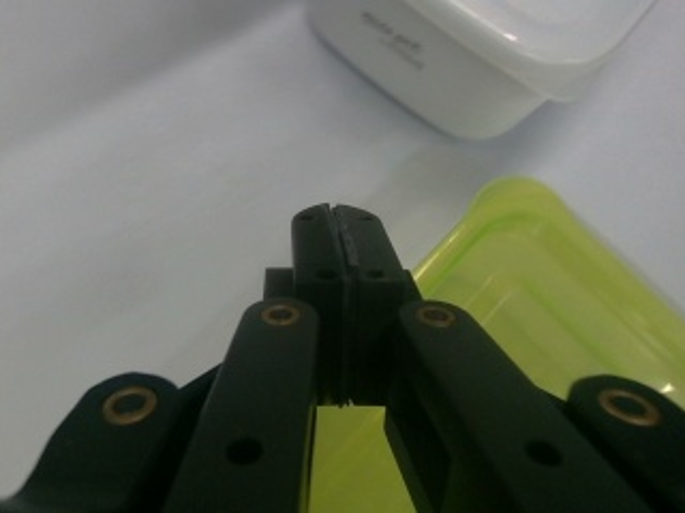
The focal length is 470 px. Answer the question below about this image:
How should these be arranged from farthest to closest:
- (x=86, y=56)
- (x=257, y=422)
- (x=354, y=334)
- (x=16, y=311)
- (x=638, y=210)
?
(x=638, y=210) → (x=86, y=56) → (x=16, y=311) → (x=354, y=334) → (x=257, y=422)

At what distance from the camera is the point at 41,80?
17.6cm

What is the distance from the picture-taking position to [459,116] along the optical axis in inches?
7.22

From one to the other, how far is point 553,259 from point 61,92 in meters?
0.211

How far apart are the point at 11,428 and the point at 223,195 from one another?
0.111m

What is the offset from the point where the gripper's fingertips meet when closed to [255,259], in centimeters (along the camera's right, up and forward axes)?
(-2.8, -0.6, 6.8)

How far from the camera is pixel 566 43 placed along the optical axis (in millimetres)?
142

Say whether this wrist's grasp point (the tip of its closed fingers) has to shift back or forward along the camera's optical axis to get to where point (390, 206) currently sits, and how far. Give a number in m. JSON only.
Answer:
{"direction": "forward", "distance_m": 0.082}

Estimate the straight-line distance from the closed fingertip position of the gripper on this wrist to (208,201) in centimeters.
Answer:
8.6

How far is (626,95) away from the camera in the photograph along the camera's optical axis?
221mm

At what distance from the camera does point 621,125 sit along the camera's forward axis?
0.712 feet

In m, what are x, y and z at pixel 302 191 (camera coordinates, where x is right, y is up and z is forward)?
(-0.016, 0.026, 0.185)

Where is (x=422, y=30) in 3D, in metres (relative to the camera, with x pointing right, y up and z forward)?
(0.026, 0.074, 0.154)

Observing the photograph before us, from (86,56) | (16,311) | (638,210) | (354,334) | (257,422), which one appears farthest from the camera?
(638,210)

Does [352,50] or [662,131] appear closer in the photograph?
[352,50]

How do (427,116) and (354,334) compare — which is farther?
(427,116)

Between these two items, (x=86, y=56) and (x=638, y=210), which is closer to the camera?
(x=86, y=56)

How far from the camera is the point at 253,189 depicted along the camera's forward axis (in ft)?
0.597

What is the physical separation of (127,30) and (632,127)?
0.224m

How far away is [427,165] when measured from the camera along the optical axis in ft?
0.646

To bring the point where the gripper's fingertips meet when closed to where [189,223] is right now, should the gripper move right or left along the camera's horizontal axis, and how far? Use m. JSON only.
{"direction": "left", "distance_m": 0.054}

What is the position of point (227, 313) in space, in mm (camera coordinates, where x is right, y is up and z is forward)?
(-43, -21, 170)

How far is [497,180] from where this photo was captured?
0.201m

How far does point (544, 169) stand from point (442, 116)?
5.3 cm

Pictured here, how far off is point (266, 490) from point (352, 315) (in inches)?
1.62

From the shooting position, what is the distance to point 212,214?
6.96 inches

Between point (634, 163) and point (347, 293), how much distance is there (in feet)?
0.615
